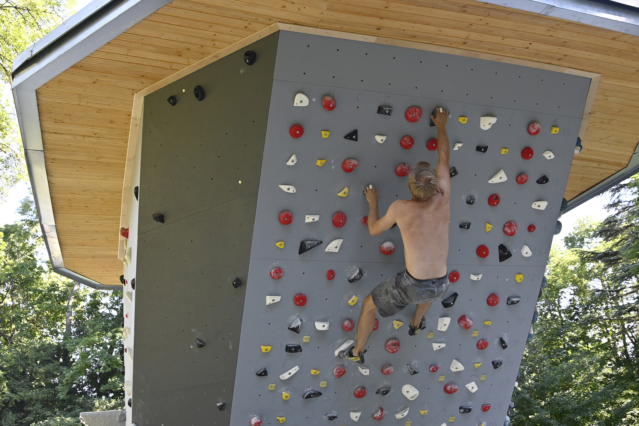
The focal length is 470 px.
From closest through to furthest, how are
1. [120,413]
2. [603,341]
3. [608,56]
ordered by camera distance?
[608,56]
[120,413]
[603,341]

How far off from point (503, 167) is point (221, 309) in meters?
2.39

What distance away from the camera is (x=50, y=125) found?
3.87m

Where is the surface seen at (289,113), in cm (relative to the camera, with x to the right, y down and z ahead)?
(-19, -64, 303)

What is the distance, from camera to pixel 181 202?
11.8 ft

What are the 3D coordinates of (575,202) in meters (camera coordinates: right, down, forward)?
(3.57, -0.15, 6.57)

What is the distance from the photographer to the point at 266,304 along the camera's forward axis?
11.2 feet

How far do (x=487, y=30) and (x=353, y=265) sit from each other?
1.81m

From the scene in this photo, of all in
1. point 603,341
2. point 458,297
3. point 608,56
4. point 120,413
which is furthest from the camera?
point 603,341

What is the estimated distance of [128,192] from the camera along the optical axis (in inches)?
187

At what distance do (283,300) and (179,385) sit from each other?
1.29 m

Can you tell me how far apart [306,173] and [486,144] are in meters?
1.37

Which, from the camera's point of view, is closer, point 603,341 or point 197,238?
point 197,238

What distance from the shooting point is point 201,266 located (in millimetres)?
3562

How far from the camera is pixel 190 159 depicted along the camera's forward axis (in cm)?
349

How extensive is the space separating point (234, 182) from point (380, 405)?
2.23m

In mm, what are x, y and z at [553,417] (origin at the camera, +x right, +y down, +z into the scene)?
(6829, 5953, 13734)

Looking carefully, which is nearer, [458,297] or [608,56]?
[608,56]

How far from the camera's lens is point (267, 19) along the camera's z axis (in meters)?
2.76

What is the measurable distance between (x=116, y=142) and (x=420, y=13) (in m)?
2.93

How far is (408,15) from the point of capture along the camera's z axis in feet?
8.92

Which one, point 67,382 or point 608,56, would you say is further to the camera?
point 67,382

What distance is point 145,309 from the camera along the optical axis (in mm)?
4090
